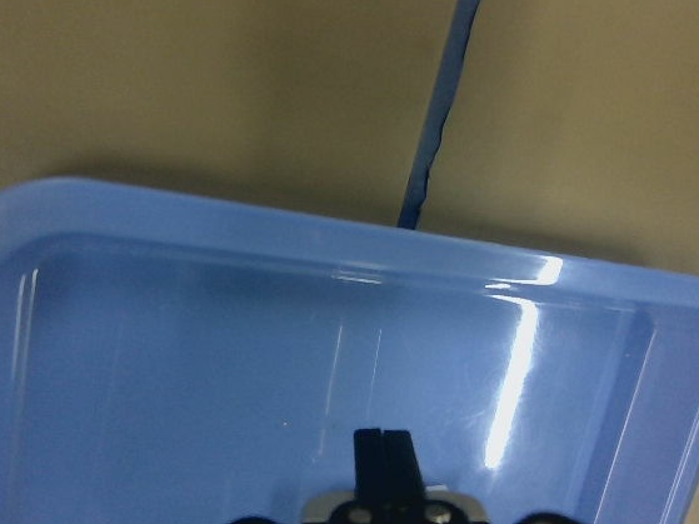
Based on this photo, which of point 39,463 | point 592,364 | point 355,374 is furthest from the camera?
point 592,364

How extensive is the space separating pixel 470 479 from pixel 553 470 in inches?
2.03

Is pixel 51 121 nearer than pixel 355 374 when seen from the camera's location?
Yes

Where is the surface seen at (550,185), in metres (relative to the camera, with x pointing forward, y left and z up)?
(0.253, -0.087, 0.033)

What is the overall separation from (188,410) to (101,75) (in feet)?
0.388

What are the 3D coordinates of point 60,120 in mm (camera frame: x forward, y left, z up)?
(172, 87, 43)

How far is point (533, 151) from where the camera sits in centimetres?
24.5

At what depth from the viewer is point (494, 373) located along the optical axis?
0.873ft

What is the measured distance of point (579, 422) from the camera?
29.8 centimetres

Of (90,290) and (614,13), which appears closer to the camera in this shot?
(90,290)

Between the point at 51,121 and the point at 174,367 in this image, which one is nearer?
the point at 51,121

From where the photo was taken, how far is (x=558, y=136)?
9.78 inches

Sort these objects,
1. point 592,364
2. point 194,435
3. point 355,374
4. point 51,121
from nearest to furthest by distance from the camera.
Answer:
point 51,121
point 194,435
point 355,374
point 592,364

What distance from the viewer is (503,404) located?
0.897ft

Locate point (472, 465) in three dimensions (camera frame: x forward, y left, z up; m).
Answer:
(0.275, -0.058, -0.096)

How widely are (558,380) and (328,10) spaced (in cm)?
20.0

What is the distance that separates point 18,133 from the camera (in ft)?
0.553

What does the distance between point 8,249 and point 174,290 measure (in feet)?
0.194

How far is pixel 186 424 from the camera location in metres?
0.212

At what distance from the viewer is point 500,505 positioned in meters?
0.290

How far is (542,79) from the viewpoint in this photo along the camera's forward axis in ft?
0.780

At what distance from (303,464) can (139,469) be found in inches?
2.53

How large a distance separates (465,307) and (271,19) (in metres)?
0.138
